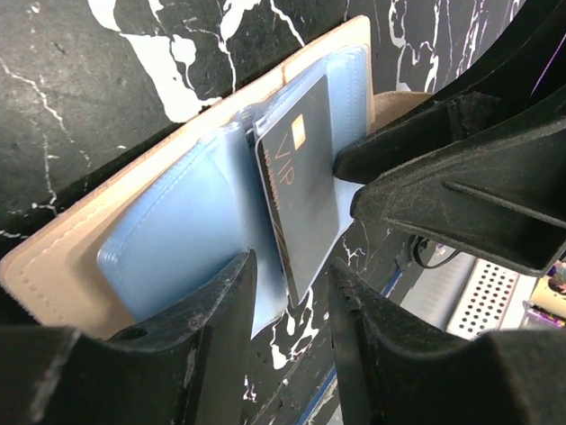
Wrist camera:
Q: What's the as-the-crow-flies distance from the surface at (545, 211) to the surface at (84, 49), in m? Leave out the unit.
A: 0.156
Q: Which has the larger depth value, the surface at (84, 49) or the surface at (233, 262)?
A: surface at (233, 262)
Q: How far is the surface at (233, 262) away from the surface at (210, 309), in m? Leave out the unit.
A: 0.042
